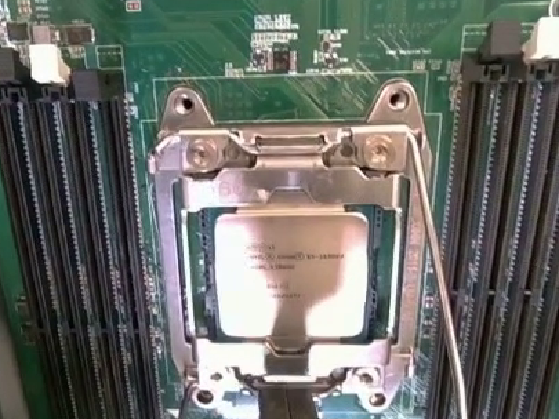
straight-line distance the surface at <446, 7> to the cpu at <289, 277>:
8 cm
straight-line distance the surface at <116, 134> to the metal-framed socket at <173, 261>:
4 cm
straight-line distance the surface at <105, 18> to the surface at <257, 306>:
9 cm
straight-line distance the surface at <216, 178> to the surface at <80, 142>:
4 cm
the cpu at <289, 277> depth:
15 cm
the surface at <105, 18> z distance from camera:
14 cm
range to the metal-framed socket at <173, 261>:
16 cm
